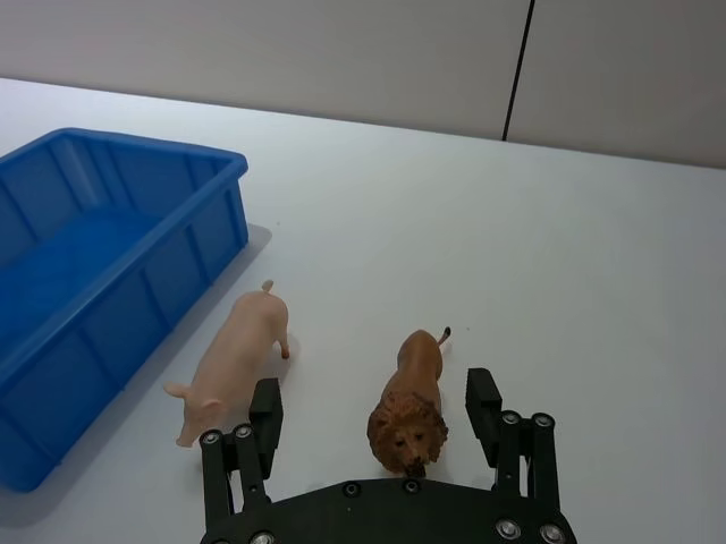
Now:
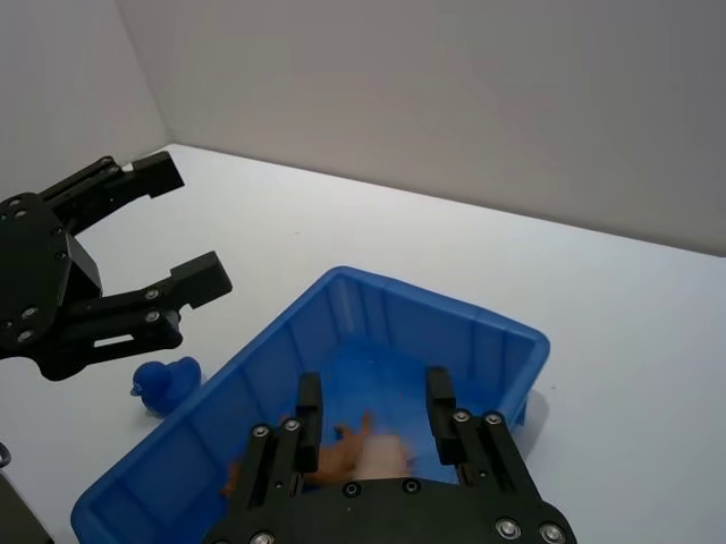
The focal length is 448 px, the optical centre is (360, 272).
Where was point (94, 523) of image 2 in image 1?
out of view
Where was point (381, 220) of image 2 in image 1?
[146, 123]
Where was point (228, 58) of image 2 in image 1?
out of view
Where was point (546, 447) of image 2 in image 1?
[264, 259]
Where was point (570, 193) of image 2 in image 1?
[311, 83]
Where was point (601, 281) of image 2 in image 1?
[334, 149]
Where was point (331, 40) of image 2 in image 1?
out of view
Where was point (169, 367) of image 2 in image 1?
out of view
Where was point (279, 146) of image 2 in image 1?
[35, 64]
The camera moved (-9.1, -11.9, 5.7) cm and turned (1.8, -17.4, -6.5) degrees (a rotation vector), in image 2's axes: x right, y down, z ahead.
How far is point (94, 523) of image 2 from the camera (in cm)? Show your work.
In image 1: out of view, so can't triangulate
Depth by eye: about 22.7 cm
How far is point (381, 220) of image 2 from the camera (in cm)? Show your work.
In image 1: (146, 123)
Lens distortion: small
Without the rotation = (146, 123) rotated by (-1.8, 17.4, 6.5) degrees = (312, 136)
Disparity in y = 136 - 220 = -84 px
Pixels from centre = 136 - 272 = -136 px
Depth = (focal length * move down - pixels from centre * move ahead) / disparity = (448 * (-11.9) - (-136) * 5.7) / (-84) = (-5331.2 - (-775.2)) / (-84) = -4556 / (-84) = 54.2 cm
